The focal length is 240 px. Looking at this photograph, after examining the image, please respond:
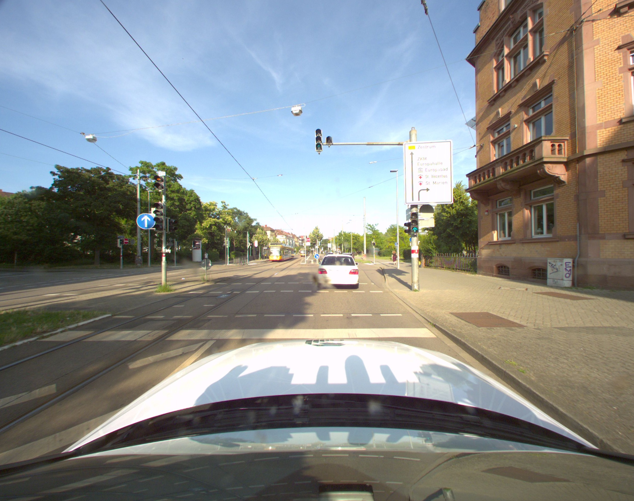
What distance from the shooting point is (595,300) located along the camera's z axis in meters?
6.47

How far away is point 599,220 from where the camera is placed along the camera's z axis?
8052 millimetres

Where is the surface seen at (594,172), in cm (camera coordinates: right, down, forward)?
(936, -258, 813)

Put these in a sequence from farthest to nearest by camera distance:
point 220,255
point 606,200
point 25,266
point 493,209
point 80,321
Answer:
point 220,255 → point 25,266 → point 493,209 → point 606,200 → point 80,321

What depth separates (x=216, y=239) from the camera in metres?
45.9

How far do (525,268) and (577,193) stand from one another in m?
3.52

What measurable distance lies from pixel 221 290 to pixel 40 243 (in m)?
36.8

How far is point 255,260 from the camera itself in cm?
4370

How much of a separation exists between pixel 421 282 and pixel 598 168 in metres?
7.09

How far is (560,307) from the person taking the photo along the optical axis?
5794 mm

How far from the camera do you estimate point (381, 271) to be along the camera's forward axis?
20.0 m

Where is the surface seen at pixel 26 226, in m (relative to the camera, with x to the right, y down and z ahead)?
(-33.95, -2.56, 27.26)

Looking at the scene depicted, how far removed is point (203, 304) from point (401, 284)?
826cm

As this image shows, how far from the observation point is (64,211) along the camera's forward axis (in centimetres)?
2399

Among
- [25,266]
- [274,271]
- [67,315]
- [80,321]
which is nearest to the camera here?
[80,321]

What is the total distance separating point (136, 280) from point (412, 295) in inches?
593

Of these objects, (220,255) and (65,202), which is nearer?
(65,202)

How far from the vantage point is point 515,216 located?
11.2 meters

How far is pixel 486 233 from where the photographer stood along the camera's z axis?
1311cm

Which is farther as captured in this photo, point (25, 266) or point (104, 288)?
point (25, 266)

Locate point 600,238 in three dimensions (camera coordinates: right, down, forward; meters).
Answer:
(9.45, -0.34, 8.05)

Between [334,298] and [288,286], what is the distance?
333 cm

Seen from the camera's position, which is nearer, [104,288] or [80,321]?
[80,321]
